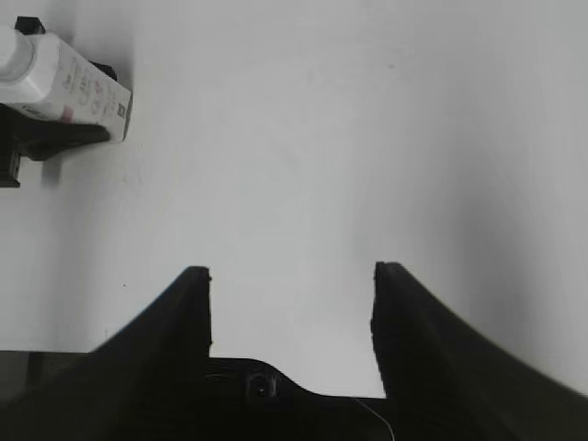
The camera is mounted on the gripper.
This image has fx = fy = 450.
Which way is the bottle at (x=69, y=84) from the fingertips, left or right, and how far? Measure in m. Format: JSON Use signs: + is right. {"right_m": -0.167}
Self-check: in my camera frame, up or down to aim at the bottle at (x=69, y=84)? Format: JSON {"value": "up"}
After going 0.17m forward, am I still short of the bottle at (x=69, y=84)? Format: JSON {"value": true}
